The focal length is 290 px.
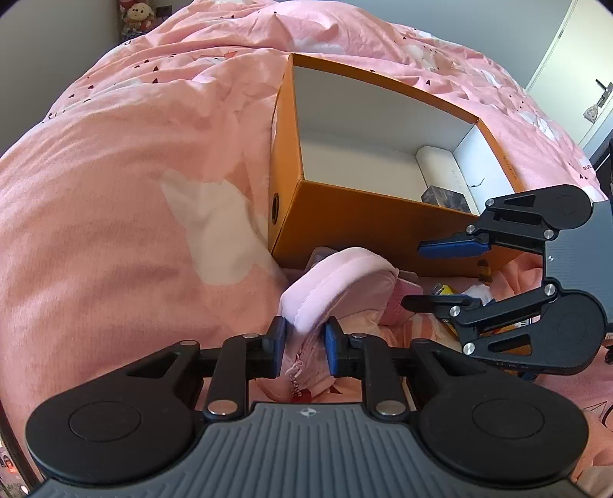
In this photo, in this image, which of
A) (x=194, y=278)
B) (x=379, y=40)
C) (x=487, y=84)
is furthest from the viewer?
(x=487, y=84)

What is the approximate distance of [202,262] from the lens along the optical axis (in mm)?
200

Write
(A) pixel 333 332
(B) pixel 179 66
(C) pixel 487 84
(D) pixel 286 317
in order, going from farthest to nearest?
(C) pixel 487 84, (B) pixel 179 66, (D) pixel 286 317, (A) pixel 333 332

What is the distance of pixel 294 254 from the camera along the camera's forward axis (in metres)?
0.246

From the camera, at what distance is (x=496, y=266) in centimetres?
30.2

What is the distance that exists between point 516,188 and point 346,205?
0.265 m

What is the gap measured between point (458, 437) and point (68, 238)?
17.8 centimetres

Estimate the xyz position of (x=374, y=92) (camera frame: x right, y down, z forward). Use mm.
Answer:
(88, -214, 320)

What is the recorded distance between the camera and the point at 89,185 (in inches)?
5.24

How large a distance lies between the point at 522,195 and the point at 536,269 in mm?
248

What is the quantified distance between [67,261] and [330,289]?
0.135 metres

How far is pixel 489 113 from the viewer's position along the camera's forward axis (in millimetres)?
393

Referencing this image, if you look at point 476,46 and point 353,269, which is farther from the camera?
point 476,46

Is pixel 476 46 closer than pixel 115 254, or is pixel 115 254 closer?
pixel 115 254

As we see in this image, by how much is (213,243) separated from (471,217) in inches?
8.17

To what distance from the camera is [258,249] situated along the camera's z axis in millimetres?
235

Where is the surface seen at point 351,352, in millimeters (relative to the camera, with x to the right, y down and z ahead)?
(17, 35, 102)

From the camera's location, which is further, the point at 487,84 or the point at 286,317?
the point at 487,84

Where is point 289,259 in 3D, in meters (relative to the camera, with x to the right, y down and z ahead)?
(-0.014, 0.001, 0.252)

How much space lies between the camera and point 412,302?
194 millimetres

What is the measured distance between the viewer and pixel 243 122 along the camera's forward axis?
334 millimetres

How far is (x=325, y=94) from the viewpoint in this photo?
12.78 inches

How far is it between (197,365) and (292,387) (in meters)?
0.081
